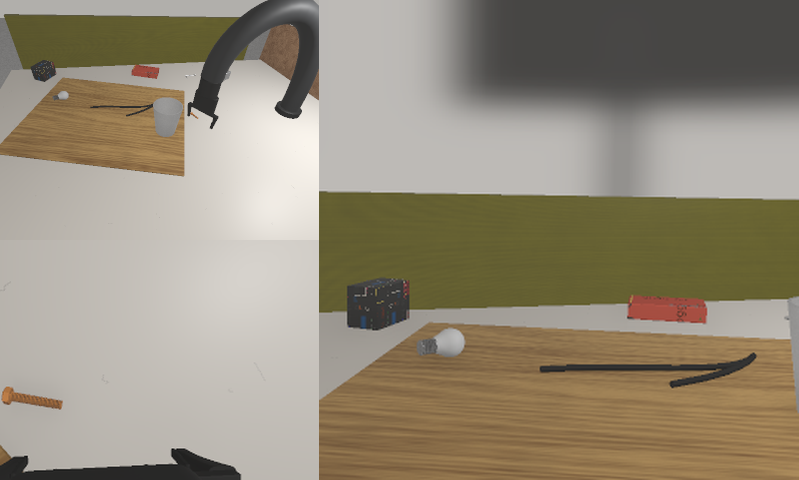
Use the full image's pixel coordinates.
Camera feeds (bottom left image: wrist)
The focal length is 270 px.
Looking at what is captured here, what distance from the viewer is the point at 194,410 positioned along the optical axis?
0.568 feet

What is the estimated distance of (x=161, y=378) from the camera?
0.168 meters

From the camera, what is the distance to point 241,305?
0.586ft

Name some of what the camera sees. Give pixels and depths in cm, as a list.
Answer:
- bolt [29, 399]: 14.4 cm

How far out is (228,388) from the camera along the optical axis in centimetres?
17.8

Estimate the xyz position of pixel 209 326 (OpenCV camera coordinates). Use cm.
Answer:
(2.8, -1.8, 17.5)

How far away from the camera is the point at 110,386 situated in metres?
0.161

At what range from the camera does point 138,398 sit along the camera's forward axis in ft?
0.542

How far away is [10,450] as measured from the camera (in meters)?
0.147

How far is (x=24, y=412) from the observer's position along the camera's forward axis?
149 millimetres
